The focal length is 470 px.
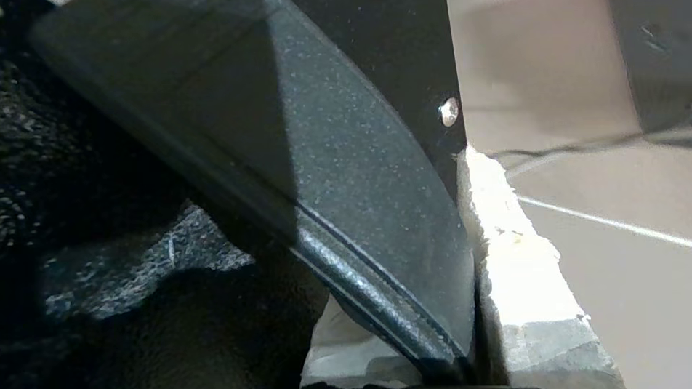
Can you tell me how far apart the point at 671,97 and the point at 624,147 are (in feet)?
0.311

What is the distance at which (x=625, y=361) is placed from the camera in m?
0.516

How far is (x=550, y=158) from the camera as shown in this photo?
1.614ft

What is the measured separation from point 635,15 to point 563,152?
20.4 cm

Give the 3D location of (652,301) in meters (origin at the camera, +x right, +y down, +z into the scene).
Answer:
(0.368, 0.129, 0.526)

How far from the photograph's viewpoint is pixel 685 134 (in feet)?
1.154

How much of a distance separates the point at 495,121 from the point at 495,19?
0.488 feet

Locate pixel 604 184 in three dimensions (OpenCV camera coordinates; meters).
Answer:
(0.284, -0.011, 0.488)

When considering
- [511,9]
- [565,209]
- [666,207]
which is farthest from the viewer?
[565,209]

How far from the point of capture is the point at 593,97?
1.200 feet

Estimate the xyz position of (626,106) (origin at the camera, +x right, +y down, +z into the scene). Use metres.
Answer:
(0.225, -0.070, 0.353)

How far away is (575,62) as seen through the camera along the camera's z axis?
341mm

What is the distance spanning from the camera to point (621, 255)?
1.885 feet

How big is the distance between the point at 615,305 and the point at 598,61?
14.10 inches

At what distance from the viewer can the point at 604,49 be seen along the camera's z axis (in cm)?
31.5

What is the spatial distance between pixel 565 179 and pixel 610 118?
15.4 cm

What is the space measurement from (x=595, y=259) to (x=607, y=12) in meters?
0.394

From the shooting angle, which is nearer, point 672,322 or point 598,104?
point 598,104

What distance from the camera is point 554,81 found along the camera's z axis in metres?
0.372

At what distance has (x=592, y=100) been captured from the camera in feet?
1.215

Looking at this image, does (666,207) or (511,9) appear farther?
(666,207)

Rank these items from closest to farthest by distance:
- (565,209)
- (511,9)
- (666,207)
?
(511,9) < (666,207) < (565,209)

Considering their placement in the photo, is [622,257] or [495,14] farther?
[622,257]
